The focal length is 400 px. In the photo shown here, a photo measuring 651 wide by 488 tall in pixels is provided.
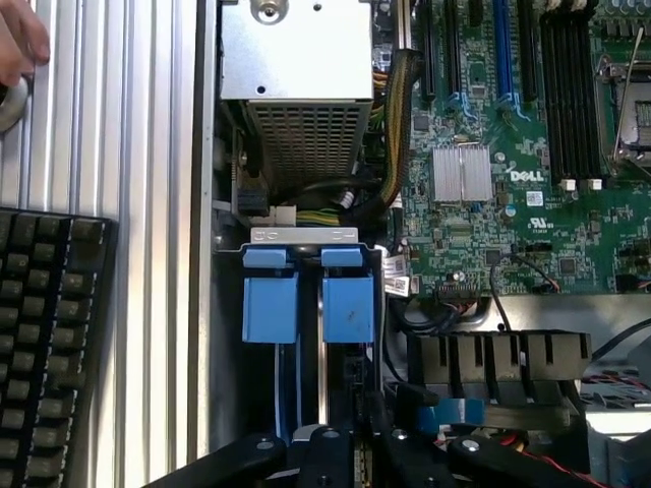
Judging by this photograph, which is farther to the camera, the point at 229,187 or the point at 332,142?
the point at 332,142

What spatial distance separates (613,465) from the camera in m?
0.21

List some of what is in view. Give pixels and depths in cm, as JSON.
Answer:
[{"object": "keyboard", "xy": [46, 347], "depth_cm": 28.0}]

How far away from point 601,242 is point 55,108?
1.479 feet

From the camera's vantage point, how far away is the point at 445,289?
295 millimetres

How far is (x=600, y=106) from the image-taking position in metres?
0.31

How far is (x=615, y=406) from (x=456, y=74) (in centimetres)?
24.7

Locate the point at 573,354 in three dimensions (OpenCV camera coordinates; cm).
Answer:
(13.9, 5.9, 22.2)

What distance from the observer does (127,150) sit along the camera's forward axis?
1.073ft

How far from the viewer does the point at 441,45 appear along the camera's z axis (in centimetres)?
31.8

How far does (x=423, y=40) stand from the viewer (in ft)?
1.03

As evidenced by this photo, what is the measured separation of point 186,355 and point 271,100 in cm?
22.2

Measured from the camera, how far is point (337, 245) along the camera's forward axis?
166 mm

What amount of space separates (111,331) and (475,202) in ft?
0.98

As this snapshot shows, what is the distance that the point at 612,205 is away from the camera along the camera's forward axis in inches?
12.12

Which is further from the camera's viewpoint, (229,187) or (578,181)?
(578,181)

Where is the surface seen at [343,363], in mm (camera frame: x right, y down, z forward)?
(8, 47, 164)

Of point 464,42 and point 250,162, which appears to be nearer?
point 250,162
